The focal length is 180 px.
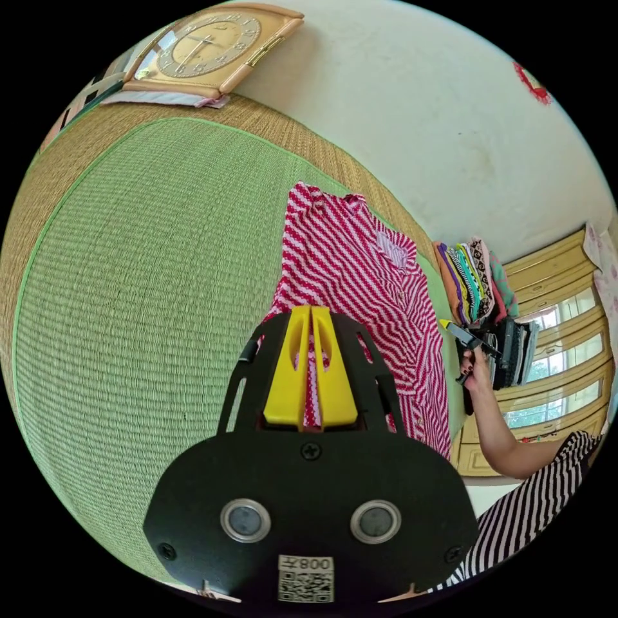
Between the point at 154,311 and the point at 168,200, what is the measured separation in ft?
0.518

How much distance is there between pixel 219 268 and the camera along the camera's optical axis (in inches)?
7.91

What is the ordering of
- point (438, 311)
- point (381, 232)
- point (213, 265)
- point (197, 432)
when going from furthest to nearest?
point (438, 311)
point (381, 232)
point (213, 265)
point (197, 432)

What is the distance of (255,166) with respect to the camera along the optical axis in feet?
0.885

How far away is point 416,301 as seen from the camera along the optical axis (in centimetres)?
46.8

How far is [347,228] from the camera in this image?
35.8cm

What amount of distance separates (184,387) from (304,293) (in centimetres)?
18.6

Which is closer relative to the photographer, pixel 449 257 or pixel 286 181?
pixel 286 181

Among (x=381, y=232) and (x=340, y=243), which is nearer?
(x=340, y=243)

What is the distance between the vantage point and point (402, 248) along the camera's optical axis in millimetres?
518

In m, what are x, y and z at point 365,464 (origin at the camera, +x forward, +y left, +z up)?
(0.043, -0.017, -0.046)

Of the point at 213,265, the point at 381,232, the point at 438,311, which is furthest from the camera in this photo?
the point at 438,311

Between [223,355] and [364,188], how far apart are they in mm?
646

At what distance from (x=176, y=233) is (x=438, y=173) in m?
1.019

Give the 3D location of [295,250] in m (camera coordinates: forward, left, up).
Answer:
(0.258, 0.024, 0.095)

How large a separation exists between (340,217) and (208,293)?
0.300 m

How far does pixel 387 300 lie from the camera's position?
0.375 meters

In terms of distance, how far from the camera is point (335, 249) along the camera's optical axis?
1.037 feet

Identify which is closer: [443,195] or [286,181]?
[286,181]

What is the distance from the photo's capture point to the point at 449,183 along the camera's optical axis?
59.5 centimetres

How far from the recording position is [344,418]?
6.2 cm

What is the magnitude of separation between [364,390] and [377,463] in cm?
3.2

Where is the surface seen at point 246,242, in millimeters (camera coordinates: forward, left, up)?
(231, 90, 101)
